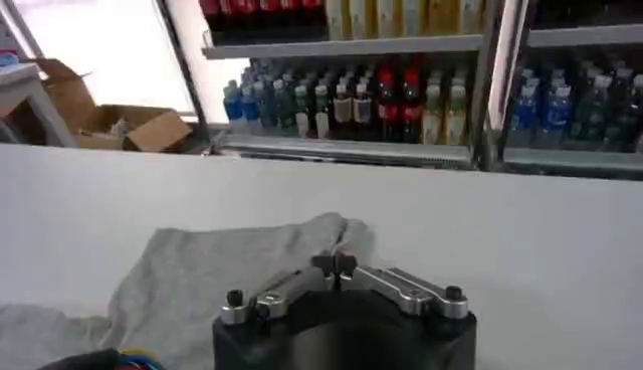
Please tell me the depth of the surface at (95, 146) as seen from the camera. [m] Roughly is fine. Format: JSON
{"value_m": 1.88}

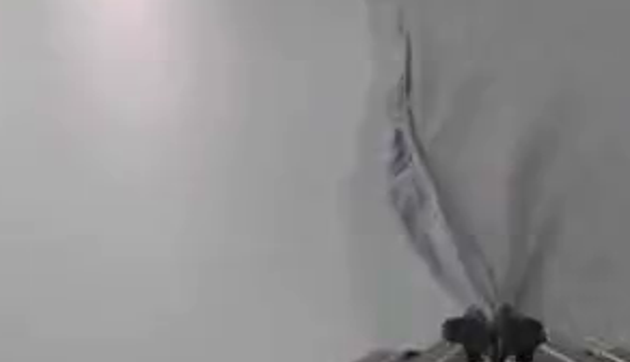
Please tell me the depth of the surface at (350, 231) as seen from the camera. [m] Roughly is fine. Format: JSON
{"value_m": 0.27}

